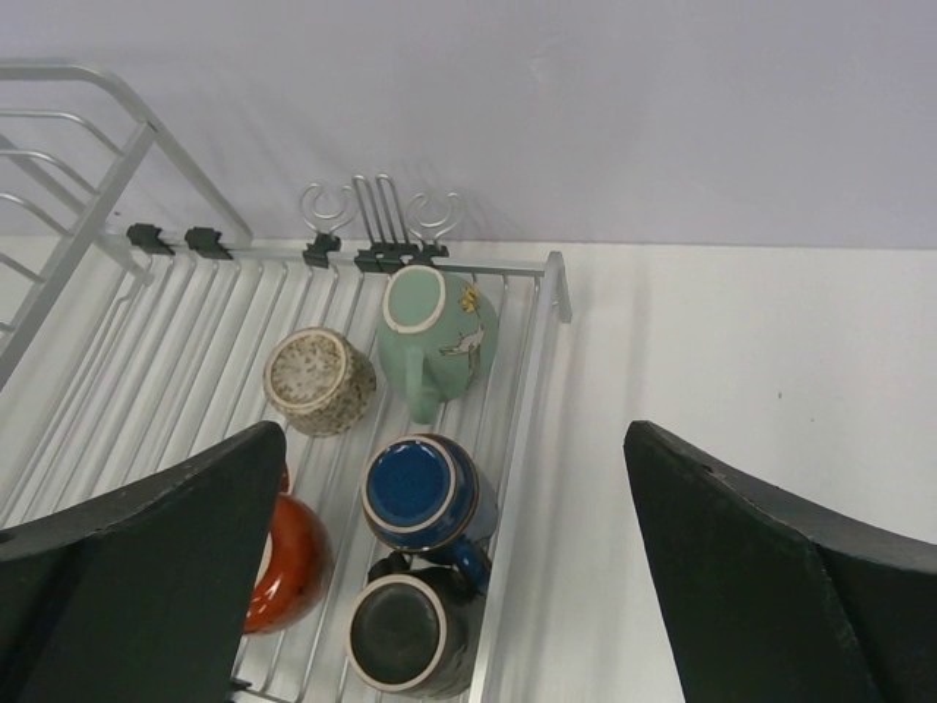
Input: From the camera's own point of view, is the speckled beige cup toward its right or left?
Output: left
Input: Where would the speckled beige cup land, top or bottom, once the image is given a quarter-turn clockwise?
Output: top
